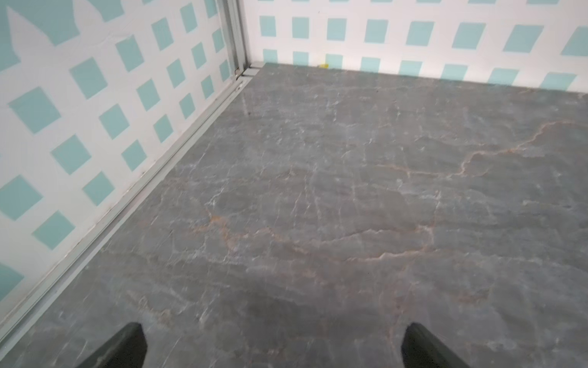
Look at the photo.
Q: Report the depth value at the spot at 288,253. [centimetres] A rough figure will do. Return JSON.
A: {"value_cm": 21}
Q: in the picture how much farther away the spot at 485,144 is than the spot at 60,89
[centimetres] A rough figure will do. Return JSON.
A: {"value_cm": 6}
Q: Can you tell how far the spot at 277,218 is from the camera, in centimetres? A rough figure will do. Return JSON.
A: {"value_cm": 23}
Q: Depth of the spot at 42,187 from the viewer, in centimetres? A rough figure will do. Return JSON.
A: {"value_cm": 23}
